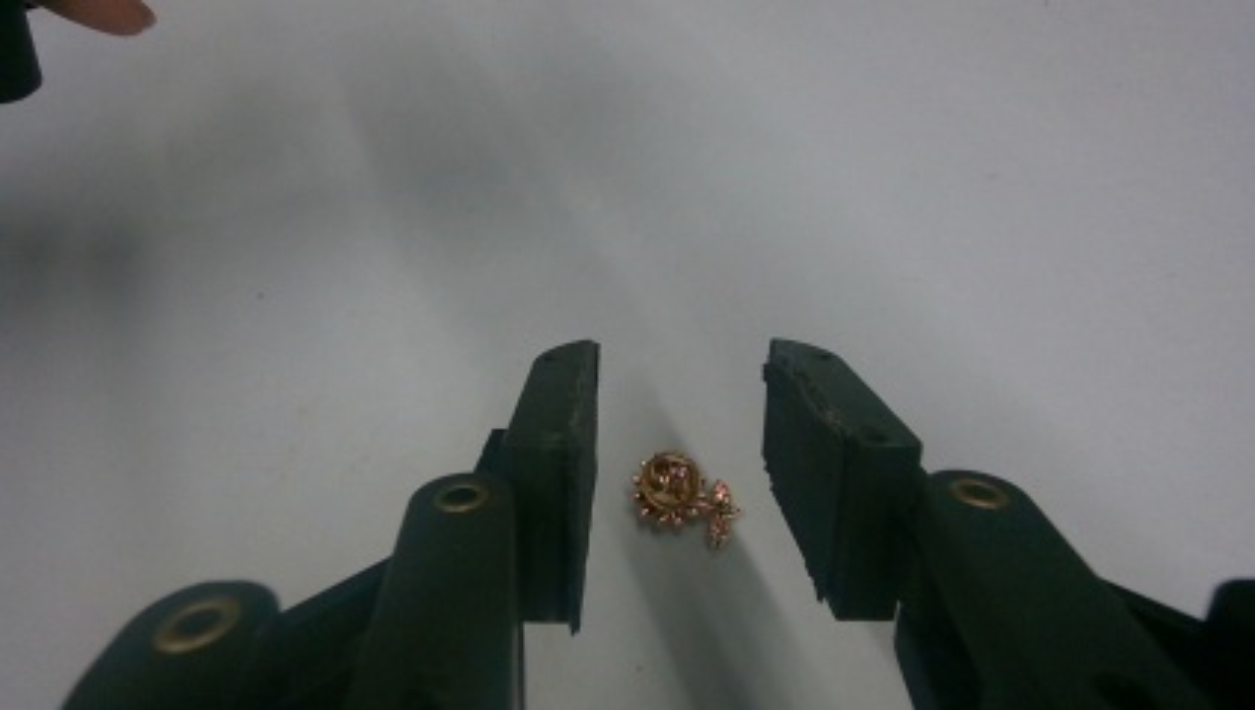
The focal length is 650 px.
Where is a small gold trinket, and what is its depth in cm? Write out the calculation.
Pixel: (682, 495)
Opposite edges: (635, 481), (734, 513)
Size in the image = sqrt((734 - 635)**2 + (513 - 481)**2) = 104 px
Actual size ~ 2.1 cm
Distance from the camera = focal length * actual size / size in the image = 650 * 2.1 / 104 = 13.1 cm
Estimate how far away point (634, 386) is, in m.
0.145
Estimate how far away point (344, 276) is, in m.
0.170
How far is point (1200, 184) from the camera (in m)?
0.165
